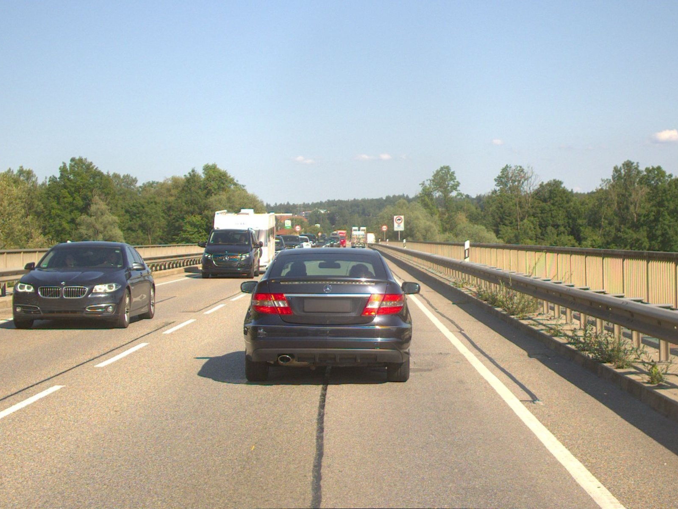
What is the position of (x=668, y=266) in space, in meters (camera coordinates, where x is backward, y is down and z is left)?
(-20.47, 0.17, -4.66)

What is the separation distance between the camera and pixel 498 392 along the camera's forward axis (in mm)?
14666

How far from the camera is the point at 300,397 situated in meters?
14.3

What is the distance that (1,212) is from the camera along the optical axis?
4577 cm

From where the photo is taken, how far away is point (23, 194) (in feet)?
150

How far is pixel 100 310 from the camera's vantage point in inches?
932

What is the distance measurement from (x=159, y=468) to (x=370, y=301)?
13.7 ft

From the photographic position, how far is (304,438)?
11.4 m

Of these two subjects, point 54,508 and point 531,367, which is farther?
point 531,367

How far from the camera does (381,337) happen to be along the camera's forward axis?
13745 millimetres

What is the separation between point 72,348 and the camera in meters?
20.8

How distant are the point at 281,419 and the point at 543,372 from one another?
5.08m

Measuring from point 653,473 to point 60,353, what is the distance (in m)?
11.9

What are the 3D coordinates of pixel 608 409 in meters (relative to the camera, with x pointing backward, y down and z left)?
(-13.26, 1.40, -2.46)

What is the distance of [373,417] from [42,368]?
641 cm

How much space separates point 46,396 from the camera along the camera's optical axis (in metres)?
14.5

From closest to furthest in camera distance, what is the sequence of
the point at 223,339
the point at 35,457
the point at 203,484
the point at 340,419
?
the point at 203,484 < the point at 35,457 < the point at 340,419 < the point at 223,339

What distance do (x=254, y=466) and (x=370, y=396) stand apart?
4.44 m

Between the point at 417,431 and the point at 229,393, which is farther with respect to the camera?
the point at 229,393

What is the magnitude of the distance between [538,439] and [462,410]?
6.47 feet

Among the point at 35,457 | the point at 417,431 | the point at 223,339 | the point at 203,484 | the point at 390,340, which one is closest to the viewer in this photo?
the point at 203,484

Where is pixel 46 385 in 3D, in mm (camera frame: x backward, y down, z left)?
(-15551, 1391, 3116)

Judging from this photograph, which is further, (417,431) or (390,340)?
(390,340)
